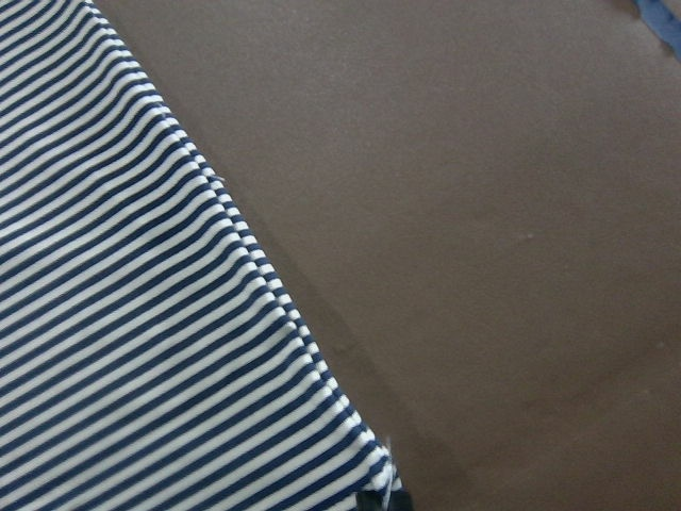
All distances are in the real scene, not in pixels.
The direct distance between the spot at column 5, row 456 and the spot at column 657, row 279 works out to 0.23 m.
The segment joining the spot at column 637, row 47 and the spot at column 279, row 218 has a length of 0.15 m.
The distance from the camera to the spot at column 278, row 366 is 0.17 m.
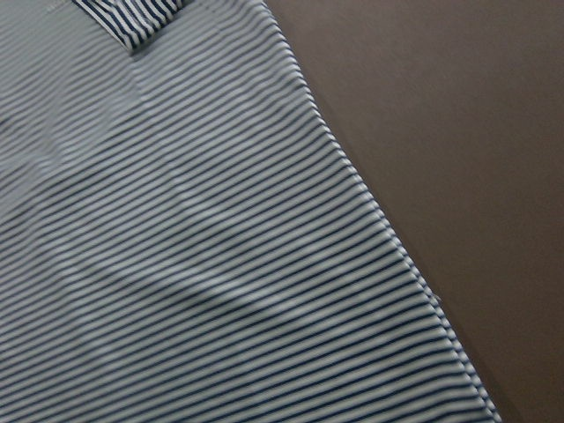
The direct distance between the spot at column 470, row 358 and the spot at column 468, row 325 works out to 0.02 m.
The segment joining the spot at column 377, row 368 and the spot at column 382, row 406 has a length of 0.02 m.
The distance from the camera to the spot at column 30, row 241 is 0.33 m.
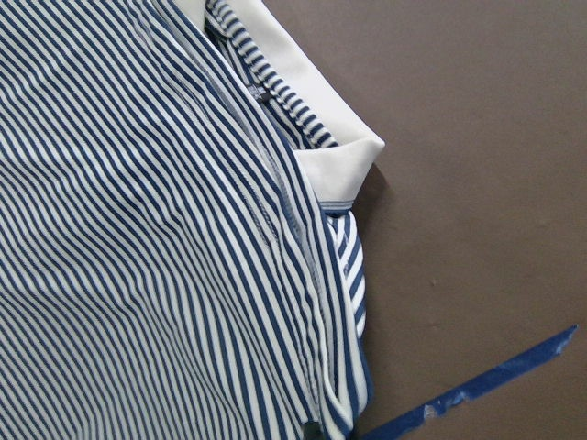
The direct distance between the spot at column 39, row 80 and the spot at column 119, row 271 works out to 0.15 m.
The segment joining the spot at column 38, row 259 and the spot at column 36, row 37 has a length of 0.15 m.
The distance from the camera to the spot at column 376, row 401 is 0.24 m.
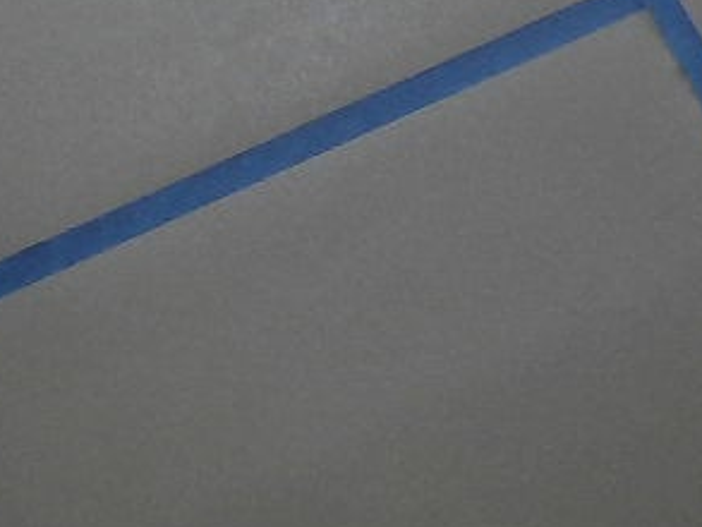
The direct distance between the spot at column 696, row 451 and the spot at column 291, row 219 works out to 0.12 m.
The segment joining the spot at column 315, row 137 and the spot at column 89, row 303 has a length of 0.08 m.
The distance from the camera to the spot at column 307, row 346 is 0.30 m.
